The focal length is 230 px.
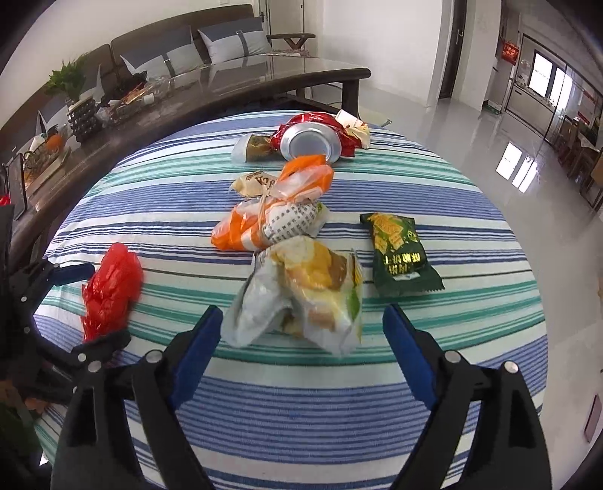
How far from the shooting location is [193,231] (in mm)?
202

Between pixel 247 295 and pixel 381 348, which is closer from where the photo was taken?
pixel 247 295

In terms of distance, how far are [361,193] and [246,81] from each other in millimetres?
481

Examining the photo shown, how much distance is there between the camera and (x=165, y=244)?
19.4 centimetres

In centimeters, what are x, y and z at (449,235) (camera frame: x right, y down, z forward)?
(14.7, -1.5, 19.6)

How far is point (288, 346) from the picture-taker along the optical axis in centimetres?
14.2

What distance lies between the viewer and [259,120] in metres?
0.350

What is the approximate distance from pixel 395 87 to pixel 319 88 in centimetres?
165.1

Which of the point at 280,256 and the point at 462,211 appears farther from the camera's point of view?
the point at 462,211

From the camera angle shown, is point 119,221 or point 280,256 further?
point 119,221

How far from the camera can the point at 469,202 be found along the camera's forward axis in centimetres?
22.5

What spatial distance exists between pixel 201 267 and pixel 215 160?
0.552 feet

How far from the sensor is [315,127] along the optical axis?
0.213 m

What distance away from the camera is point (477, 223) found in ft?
0.673

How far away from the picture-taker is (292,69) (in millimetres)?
527

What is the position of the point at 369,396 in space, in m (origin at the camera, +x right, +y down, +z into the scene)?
(0.043, 0.091, 0.119)
